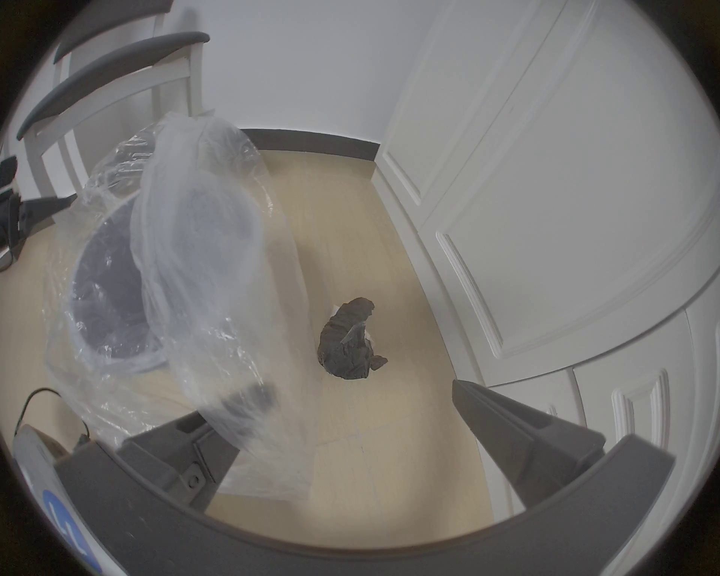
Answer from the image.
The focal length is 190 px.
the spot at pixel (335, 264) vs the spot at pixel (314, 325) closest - the spot at pixel (314, 325)
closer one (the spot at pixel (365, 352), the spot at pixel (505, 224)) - the spot at pixel (365, 352)
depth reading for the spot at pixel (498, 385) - 0.294 m
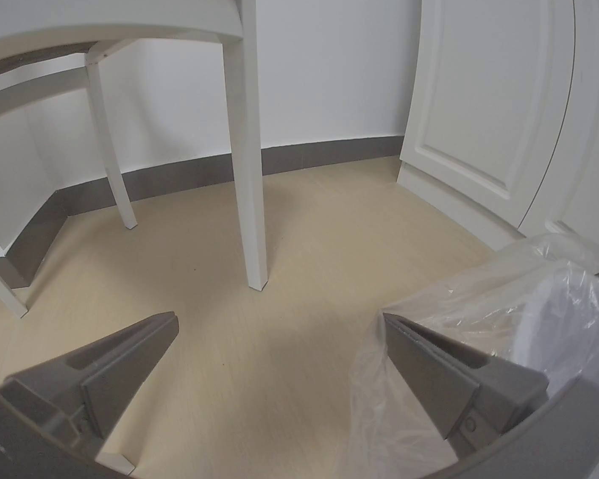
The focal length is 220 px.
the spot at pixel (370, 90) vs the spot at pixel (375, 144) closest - the spot at pixel (370, 90)
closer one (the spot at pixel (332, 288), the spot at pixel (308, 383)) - the spot at pixel (308, 383)
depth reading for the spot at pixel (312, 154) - 0.730 m
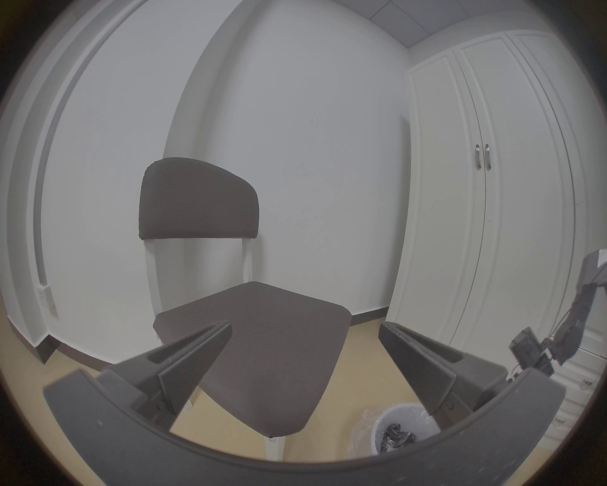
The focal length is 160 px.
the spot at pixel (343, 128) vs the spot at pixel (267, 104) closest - the spot at pixel (267, 104)
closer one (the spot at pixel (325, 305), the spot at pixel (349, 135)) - the spot at pixel (325, 305)
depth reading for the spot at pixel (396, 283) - 0.836 m
